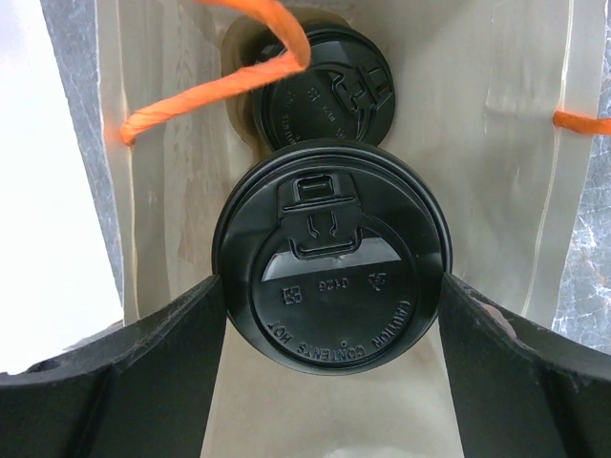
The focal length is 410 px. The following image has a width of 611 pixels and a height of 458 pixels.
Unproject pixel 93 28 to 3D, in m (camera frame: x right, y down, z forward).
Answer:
(-0.262, -0.249, 0.529)

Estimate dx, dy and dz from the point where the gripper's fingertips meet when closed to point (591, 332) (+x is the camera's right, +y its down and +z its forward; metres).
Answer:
(0.210, 0.061, 0.150)

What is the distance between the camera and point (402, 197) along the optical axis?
13.6cm

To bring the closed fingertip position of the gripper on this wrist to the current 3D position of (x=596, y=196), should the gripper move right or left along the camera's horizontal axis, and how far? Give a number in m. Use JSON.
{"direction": "right", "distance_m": 0.196}

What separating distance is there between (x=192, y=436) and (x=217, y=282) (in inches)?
1.74

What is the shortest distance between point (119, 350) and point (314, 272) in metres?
0.07

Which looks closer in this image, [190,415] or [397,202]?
[190,415]

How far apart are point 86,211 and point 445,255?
2.109ft

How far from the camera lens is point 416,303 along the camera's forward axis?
142 millimetres

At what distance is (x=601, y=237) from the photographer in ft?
0.92

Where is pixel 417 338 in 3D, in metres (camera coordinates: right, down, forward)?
(0.040, 0.039, 0.145)

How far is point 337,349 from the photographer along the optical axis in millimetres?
147

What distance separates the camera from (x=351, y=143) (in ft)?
0.46

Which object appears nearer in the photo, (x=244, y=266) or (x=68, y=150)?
(x=244, y=266)

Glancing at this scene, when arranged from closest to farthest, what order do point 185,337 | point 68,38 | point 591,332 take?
point 185,337 < point 591,332 < point 68,38

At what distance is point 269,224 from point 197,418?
0.06 m

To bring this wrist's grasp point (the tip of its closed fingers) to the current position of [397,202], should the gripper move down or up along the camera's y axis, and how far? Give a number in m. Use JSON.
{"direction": "up", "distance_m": 0.028}

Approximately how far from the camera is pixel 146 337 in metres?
0.09

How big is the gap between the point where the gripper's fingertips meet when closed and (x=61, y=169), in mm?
611

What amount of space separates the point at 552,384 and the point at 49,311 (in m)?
0.70

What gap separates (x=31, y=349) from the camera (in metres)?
0.60

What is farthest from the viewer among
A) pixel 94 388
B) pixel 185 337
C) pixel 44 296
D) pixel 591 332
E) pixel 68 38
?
pixel 44 296

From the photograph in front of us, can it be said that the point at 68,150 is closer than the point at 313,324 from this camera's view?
No

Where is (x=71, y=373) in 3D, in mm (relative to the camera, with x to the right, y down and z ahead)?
(-37, 23, 69)

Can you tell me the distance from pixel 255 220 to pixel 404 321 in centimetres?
6.3

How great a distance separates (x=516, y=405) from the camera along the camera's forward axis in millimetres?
79

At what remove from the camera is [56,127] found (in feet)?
2.04
